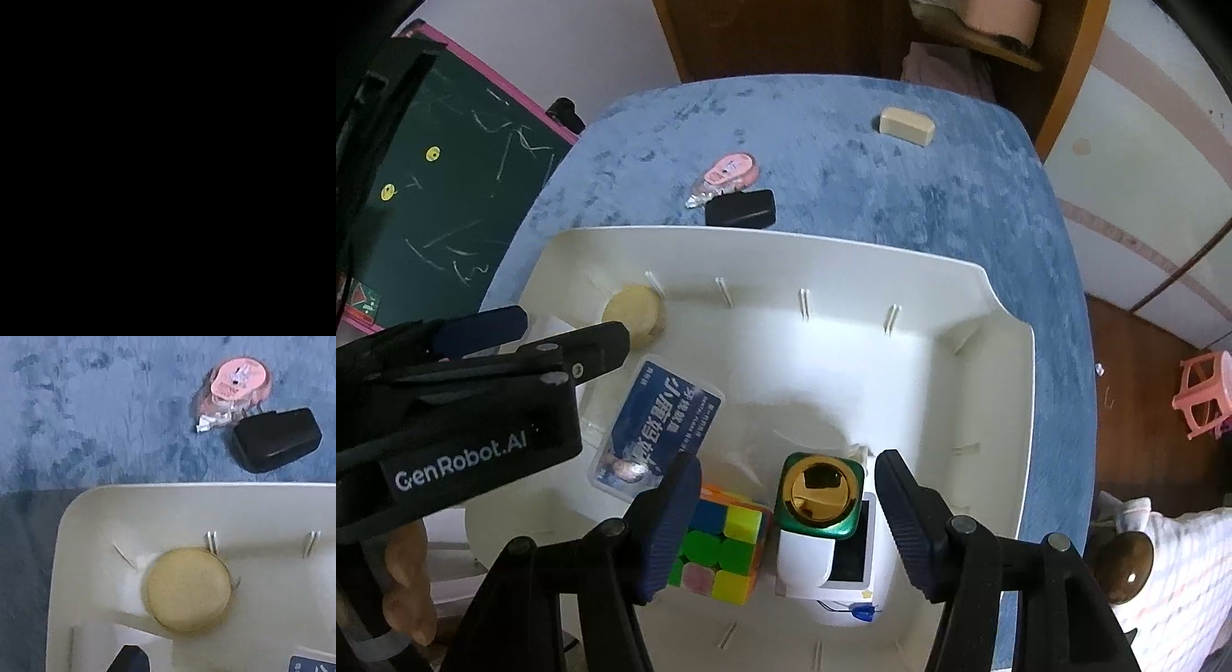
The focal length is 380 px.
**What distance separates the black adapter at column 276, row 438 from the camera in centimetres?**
It's roughly 24 cm from the lens.

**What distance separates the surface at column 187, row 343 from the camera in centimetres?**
It's roughly 33 cm from the lens.

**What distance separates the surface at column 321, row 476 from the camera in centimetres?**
It's roughly 25 cm from the lens.

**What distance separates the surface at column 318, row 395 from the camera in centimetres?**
It's roughly 28 cm from the lens.

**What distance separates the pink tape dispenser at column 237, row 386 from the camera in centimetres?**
It's roughly 28 cm from the lens.

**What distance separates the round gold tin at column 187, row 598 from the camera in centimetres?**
It's roughly 21 cm from the lens.

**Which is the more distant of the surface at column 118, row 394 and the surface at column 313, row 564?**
I think the surface at column 118, row 394.

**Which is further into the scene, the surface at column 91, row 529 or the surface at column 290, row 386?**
Farther: the surface at column 290, row 386

